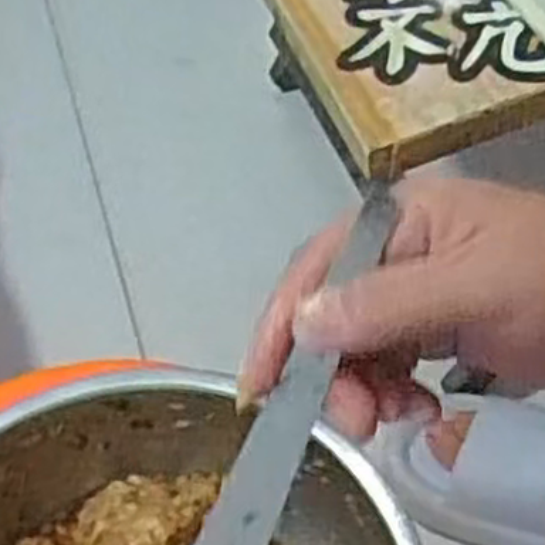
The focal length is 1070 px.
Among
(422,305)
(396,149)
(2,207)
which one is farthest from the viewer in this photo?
(2,207)

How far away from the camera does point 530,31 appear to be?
0.359m

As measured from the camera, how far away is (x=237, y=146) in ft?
3.964

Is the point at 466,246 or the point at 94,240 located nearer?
the point at 466,246

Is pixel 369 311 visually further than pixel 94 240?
No

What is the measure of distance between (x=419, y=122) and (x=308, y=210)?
92.5cm

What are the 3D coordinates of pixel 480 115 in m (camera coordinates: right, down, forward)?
(0.067, -0.050, 0.344)

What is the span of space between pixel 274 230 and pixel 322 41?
919 mm

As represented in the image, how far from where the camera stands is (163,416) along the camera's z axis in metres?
0.487

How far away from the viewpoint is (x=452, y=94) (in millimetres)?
346

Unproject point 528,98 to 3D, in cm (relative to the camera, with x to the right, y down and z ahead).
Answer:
(8.3, -5.6, 34.6)

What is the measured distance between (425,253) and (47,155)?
37.00 inches

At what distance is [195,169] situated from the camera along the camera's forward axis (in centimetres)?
122.4

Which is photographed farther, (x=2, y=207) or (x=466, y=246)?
(x=2, y=207)

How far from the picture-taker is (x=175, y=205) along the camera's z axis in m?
1.242

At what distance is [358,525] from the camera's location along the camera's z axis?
1.559 ft

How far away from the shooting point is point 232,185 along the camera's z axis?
4.062 ft

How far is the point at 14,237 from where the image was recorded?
116.5cm

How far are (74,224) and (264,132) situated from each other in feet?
0.778

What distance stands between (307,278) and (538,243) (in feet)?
0.215

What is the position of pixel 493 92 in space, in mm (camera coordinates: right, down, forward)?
(71, -58, 345)

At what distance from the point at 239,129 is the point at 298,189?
0.345 feet

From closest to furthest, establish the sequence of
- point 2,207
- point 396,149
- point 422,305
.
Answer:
point 422,305, point 396,149, point 2,207
